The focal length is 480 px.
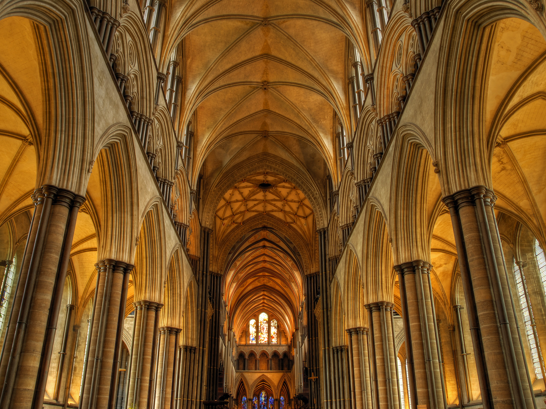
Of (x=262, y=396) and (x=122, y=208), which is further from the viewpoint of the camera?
(x=262, y=396)

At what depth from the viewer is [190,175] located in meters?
21.3

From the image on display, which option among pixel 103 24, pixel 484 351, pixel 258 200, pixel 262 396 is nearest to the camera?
pixel 484 351

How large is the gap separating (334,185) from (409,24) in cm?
1062

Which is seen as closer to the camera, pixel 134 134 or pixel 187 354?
pixel 134 134

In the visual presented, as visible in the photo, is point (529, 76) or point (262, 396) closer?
point (529, 76)

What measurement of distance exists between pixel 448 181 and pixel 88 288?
59.2 feet

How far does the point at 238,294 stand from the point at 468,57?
4080 centimetres

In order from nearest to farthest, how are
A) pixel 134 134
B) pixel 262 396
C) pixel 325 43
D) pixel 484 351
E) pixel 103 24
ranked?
1. pixel 484 351
2. pixel 103 24
3. pixel 134 134
4. pixel 325 43
5. pixel 262 396

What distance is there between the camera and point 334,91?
19055mm

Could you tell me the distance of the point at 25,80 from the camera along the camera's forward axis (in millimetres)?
9824

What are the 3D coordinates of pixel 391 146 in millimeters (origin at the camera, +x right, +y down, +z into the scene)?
(3076, -1512, 12410)

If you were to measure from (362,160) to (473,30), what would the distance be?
8.11 meters

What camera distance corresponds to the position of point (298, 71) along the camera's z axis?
20011mm

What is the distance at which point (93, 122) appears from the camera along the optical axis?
9040 mm

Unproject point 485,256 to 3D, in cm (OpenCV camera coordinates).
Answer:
(345, 84, 777)

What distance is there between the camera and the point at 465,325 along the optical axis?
21228 millimetres

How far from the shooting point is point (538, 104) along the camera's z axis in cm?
1145

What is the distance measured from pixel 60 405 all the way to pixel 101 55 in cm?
1622

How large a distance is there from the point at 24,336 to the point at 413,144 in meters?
8.88

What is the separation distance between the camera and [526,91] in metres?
10.5

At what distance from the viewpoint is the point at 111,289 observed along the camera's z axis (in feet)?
36.7

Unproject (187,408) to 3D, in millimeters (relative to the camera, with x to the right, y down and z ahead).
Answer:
(-3781, 8988, 20848)
